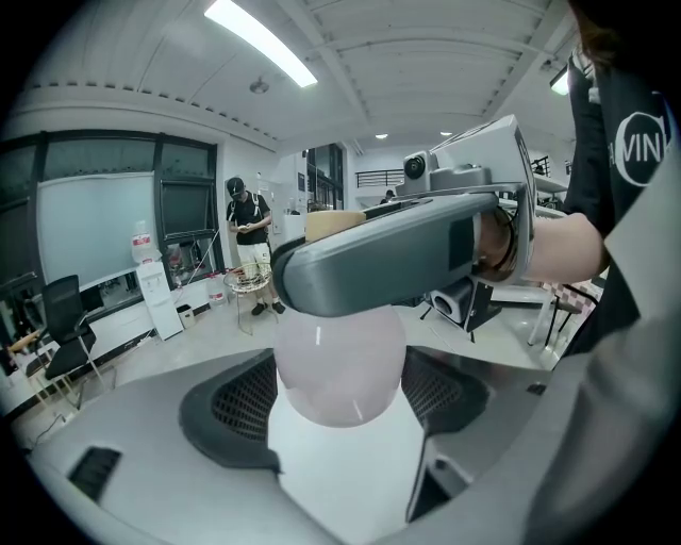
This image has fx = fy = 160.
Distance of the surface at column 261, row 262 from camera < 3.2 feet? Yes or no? No
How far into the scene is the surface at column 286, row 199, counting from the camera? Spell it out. Nine feet
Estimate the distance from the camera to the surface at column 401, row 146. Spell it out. Seventeen feet
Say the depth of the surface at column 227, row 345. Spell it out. Four feet
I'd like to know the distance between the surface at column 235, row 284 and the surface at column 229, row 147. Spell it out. Seven feet
